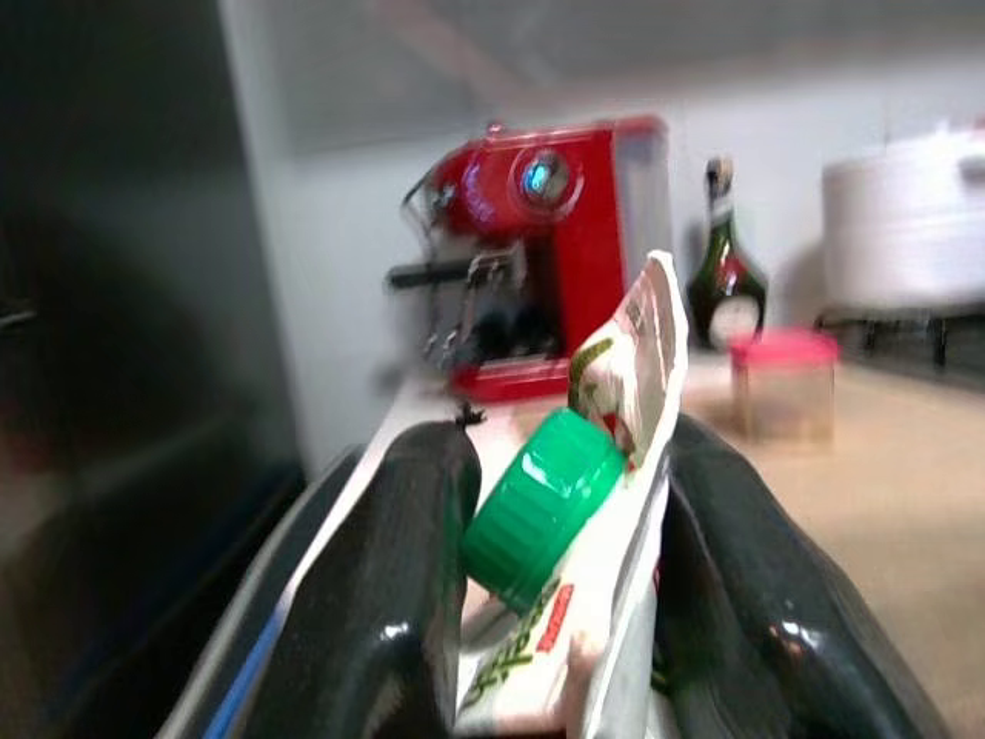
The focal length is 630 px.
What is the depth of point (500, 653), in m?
0.070
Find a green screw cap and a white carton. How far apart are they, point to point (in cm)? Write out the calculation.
Green screw cap: at (539, 499), depth ≈ 7.8 cm
White carton: at (616, 602), depth ≈ 6.7 cm
Gap in the image plane ≈ 1.1 cm
Depth gap = 7.8 − 6.7 = 1.1 cm
Total distance = √(gap in the image plane² + depth gap²) = √(1.1² + 1.1²) = 1.6 cm
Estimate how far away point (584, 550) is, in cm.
7.4
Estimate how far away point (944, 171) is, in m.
0.612
